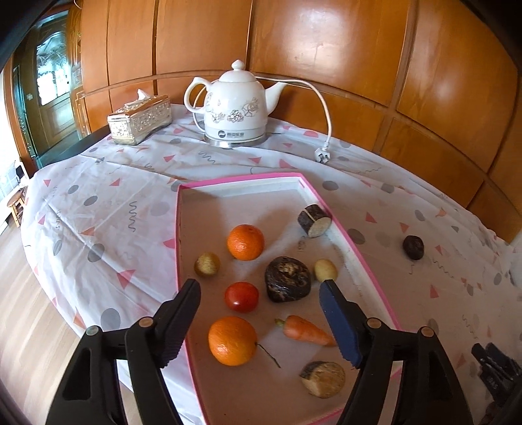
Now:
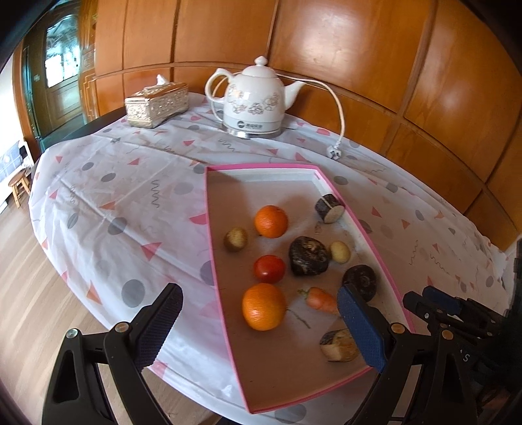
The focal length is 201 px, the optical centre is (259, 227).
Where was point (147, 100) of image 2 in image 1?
[128, 117]
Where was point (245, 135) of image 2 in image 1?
[227, 144]
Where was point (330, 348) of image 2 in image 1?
[309, 383]
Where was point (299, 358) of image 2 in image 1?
[276, 391]
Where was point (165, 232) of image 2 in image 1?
[139, 259]
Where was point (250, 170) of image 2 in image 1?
[227, 184]
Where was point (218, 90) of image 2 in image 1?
[198, 99]
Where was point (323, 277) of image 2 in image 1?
[304, 302]
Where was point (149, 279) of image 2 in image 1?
[124, 308]
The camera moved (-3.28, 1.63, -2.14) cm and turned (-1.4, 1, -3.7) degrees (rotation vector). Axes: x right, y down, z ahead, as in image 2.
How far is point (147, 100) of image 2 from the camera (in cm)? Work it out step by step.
In image 1: (128, 117)
Lens distortion: too large to triangulate
Depth by eye ≈ 36.8 cm
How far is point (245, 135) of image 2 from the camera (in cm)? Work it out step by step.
In image 1: (227, 144)
Lens distortion: too large to triangulate
Depth by eye ≈ 42.0 cm
